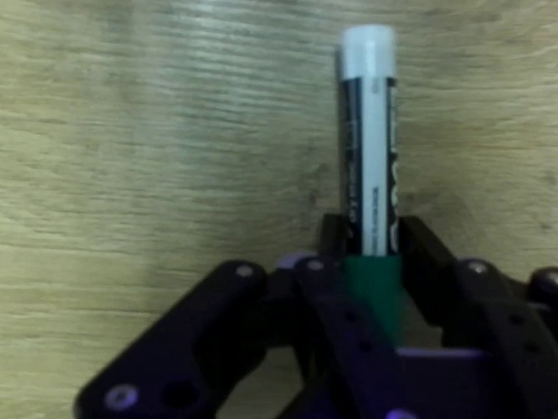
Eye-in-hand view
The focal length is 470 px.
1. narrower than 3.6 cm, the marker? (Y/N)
Y
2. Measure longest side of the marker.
7.5 cm
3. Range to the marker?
15.3 cm
